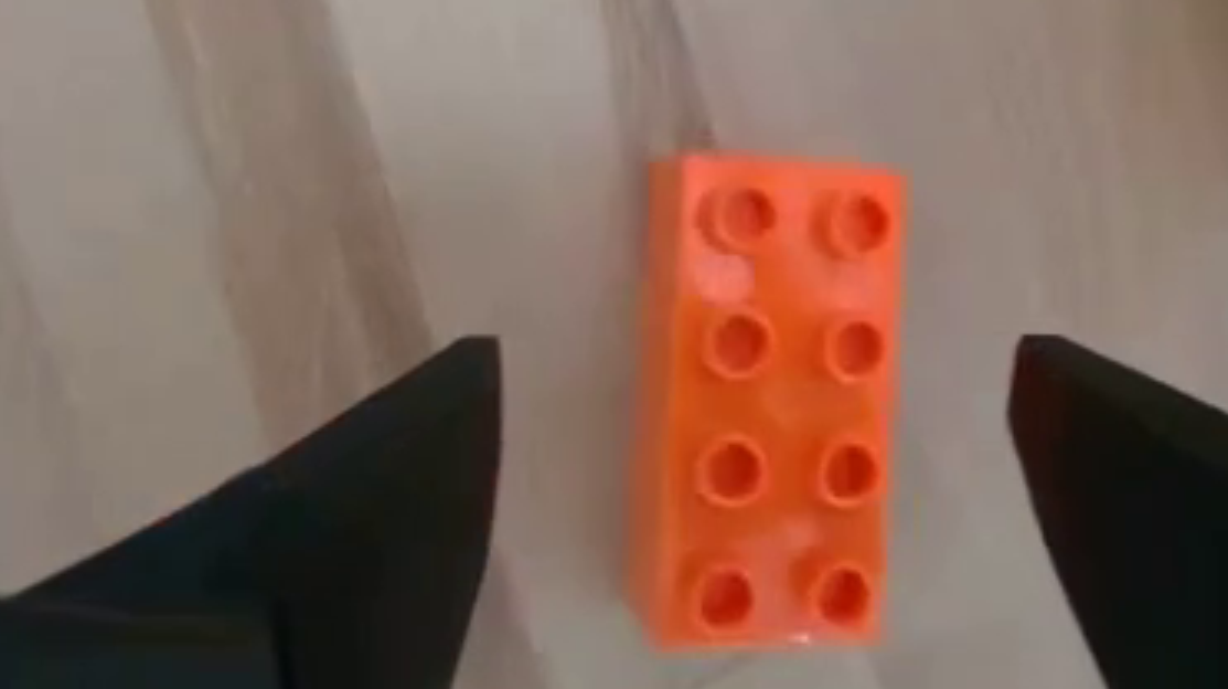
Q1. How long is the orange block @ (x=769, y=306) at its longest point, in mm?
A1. 62 millimetres

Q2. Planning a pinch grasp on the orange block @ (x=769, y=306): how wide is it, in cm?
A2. 3.3 centimetres

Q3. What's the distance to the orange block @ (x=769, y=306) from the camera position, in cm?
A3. 13.7 centimetres

